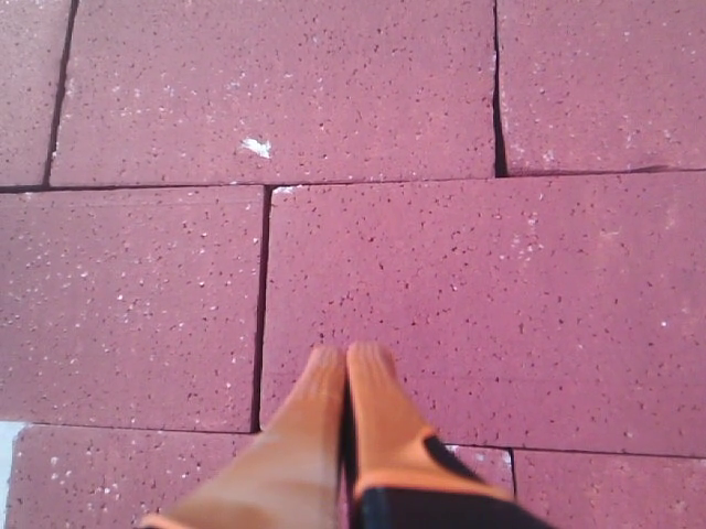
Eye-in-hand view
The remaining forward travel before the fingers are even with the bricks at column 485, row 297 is 12 centimetres.
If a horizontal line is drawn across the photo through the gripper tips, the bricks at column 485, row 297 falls above it.
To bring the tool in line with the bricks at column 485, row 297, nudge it right.
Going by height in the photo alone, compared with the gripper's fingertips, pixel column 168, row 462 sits lower.
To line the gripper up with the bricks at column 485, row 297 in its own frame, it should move 6 centimetres to the right and 4 centimetres down.
